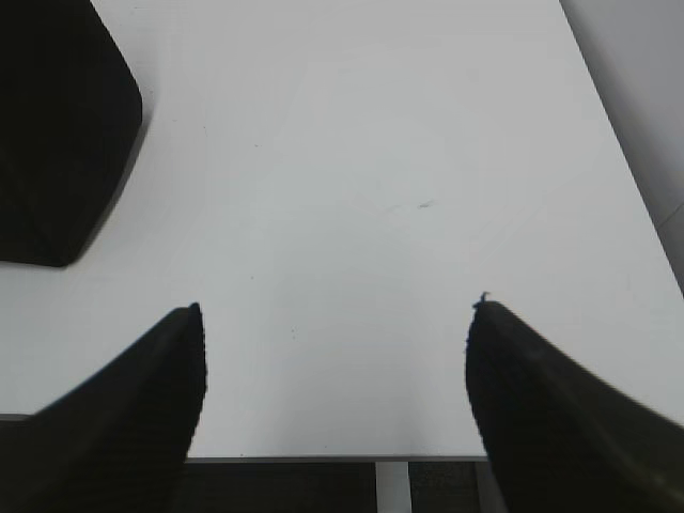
Distance from camera to the surface at (329, 307) minus distance to the surface at (139, 486): what is it? No need to be exact. 26 centimeters
From where the camera sits, does the surface at (46, 223) lie nearer than the surface at (644, 103)? Reply YES or NO. YES
which one closer to camera, the surface at (485, 75) or the surface at (142, 278)? the surface at (142, 278)
What depth would a depth sensor at the camera report for the surface at (345, 73)? No need to be exact. 46 centimeters
